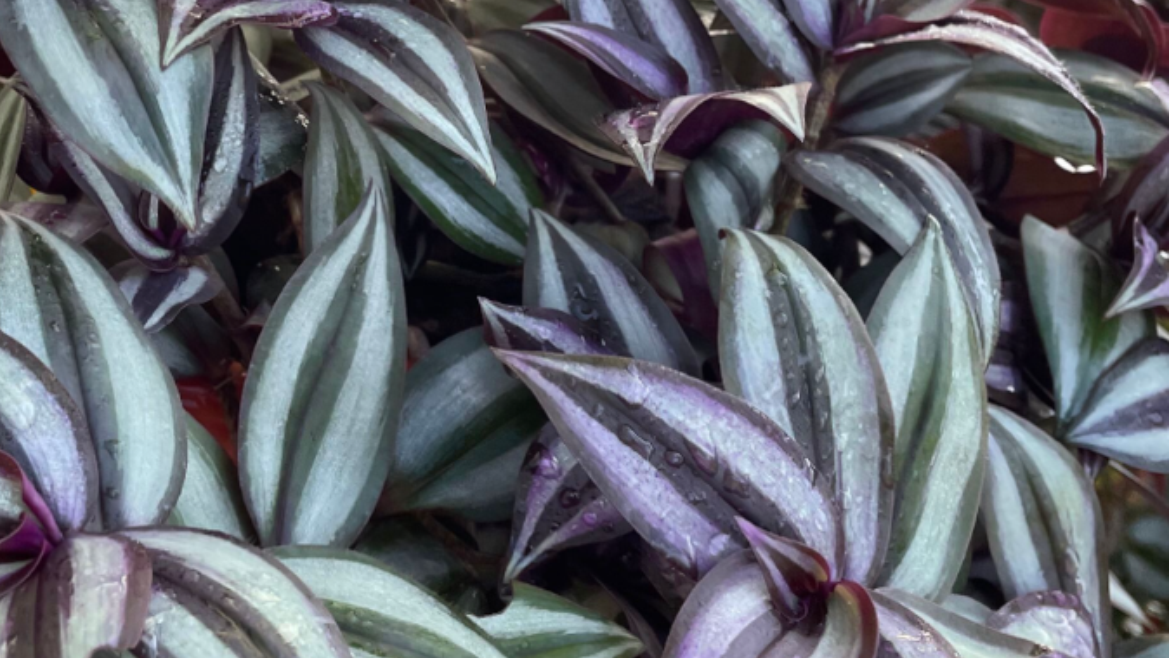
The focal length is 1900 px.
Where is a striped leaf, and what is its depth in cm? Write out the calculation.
Position in the image: (932, 417)
Edge pixels: (928, 223), (935, 598)
Size in the image = sqrt((935 - 928)^2 + (598 - 223)^2) = 375 px
Physical size ≈ 6.2 cm
Depth = focal length * physical size / size in the image = 1900 * 6.2 / 375 = 31.4 cm
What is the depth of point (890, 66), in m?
0.390
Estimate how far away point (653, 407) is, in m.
0.291
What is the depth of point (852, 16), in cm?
37.0
